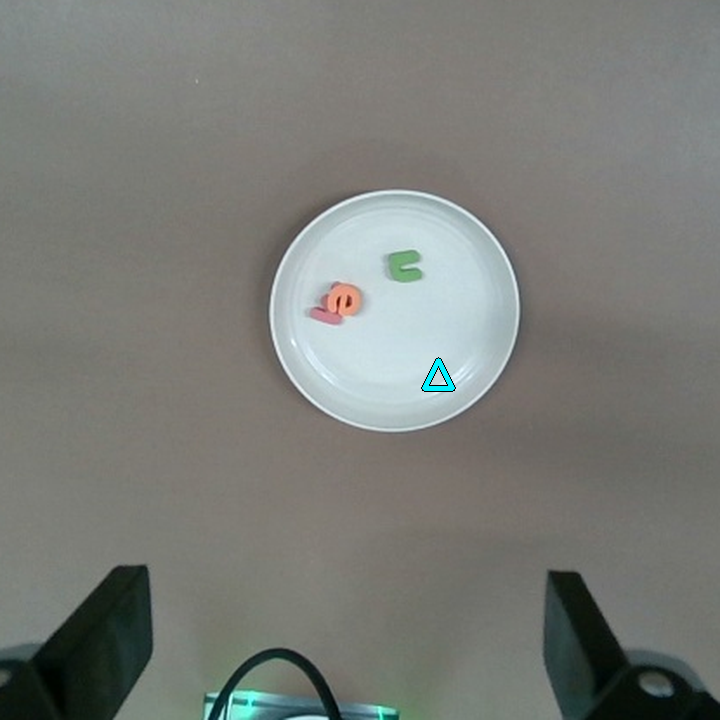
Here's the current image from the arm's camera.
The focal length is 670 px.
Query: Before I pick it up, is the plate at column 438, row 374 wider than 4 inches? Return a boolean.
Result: True
